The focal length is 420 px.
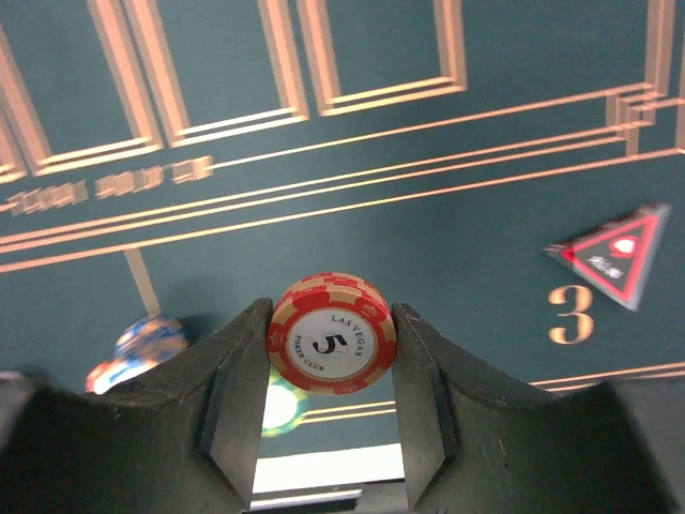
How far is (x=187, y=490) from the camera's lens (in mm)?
69

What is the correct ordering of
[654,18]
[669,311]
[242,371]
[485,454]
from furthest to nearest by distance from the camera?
[669,311] → [654,18] → [242,371] → [485,454]

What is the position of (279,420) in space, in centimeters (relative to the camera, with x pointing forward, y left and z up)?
(23.6, 3.4, -9.2)

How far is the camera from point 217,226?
0.881 ft

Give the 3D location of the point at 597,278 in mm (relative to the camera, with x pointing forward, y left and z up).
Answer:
(263, -162, -15)

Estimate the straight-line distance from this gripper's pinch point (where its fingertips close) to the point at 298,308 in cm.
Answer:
2.9

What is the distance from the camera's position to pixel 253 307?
0.432 ft

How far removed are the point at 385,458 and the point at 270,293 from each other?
0.541ft

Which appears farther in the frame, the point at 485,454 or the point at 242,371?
the point at 242,371

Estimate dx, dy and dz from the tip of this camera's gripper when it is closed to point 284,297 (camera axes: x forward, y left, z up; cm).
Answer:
(-1.8, 1.4, 0.6)

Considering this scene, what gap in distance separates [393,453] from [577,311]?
17.3 centimetres

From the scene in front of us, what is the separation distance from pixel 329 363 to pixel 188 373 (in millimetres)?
55

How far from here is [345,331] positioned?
0.12m

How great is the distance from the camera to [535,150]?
246mm

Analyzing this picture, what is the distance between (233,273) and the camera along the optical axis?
0.917 ft

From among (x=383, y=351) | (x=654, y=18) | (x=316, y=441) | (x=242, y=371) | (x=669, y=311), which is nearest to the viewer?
(x=242, y=371)

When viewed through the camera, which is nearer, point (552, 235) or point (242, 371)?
point (242, 371)

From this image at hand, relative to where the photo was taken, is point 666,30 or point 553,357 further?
point 553,357

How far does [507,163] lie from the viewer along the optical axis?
0.25 metres

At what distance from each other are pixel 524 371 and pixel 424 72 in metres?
0.21

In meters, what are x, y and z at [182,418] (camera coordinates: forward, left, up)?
(0.061, 0.023, -0.024)

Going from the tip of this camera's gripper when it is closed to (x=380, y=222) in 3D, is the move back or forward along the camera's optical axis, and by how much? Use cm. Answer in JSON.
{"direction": "forward", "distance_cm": 11.5}

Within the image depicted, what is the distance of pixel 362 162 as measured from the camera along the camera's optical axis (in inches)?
9.91

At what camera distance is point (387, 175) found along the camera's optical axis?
25.4 centimetres

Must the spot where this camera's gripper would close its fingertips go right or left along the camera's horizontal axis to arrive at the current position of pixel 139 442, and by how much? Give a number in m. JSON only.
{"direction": "left", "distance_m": 0.022}

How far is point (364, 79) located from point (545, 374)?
23.5cm

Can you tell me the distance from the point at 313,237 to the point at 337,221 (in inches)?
0.75
